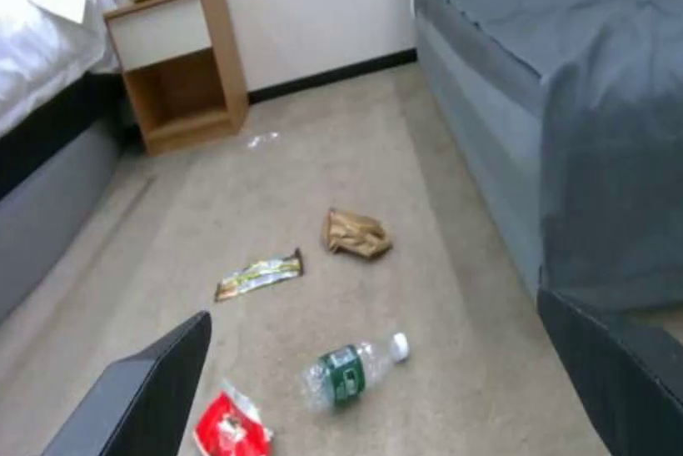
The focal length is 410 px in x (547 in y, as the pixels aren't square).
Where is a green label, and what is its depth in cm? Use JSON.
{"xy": [344, 364], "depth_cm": 61.0}
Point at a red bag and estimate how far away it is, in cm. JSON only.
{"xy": [233, 439], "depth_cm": 58.6}
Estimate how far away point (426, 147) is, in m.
1.244
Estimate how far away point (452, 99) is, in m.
1.024
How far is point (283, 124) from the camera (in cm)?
167.8
